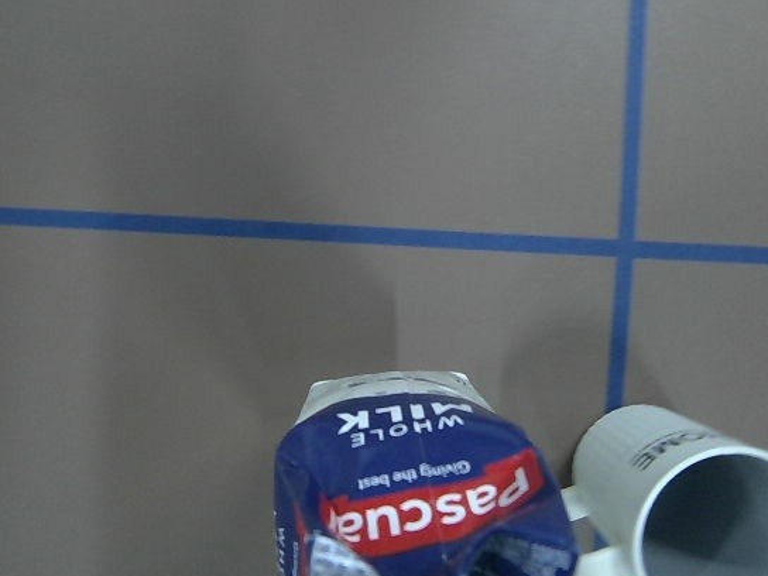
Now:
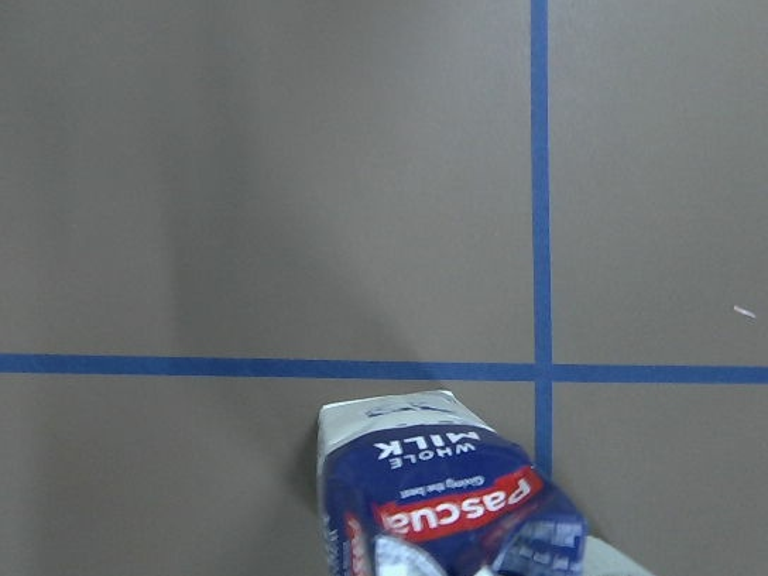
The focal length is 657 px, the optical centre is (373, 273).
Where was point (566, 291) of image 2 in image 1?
[653, 167]
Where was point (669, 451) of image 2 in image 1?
[751, 331]
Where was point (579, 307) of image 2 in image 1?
[665, 183]
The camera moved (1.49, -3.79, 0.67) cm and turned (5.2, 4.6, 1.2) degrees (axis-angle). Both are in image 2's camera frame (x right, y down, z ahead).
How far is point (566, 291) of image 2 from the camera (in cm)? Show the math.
In image 1: (653, 167)
Lens distortion: small
Without the rotation = (653, 167) rotated by (-5.2, -4.6, -1.2) degrees = (588, 225)
Parallax in y = 225 − 291 = -66 px
Pixels from centre = 225 − 273 = -48 px
Depth = (focal length × move down − pixels from centre × move ahead) ÷ parallax = (657 × (-3.79) − (-48) × 0.67) ÷ (-66) = (-2490.03 − (-32.16)) ÷ (-66) = -2457.87 ÷ (-66) = 37.2 cm
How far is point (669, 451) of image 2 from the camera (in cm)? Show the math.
In image 1: (751, 331)
Lens distortion: small
Without the rotation = (751, 331) rotated by (-5.2, -4.6, -1.2) degrees = (689, 381)
Parallax in y = 381 − 451 = -70 px
Pixels from centre = 381 − 273 = 108 px
Depth = (focal length × move down − pixels from centre × move ahead) ÷ parallax = (657 × (-3.79) − 108 × 0.67) ÷ (-70) = (-2490.03 − 72.36) ÷ (-70) = -2562.39 ÷ (-70) = 36.6 cm
